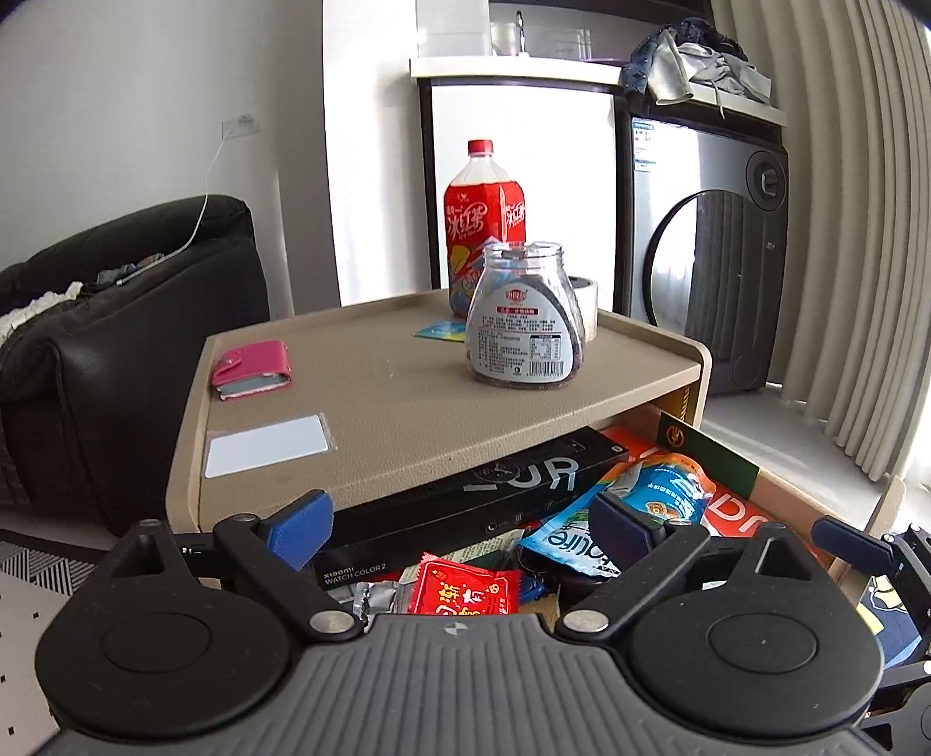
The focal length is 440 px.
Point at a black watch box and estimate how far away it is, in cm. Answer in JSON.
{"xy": [466, 512], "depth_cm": 28.6}
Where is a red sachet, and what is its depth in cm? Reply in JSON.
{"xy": [463, 594], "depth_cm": 22.1}
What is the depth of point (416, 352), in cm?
43.1
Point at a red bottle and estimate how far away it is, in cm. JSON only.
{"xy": [486, 227], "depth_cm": 46.0}
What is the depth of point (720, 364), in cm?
118.7
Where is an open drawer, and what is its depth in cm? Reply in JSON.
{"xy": [800, 498], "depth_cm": 26.5}
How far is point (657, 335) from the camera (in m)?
0.408
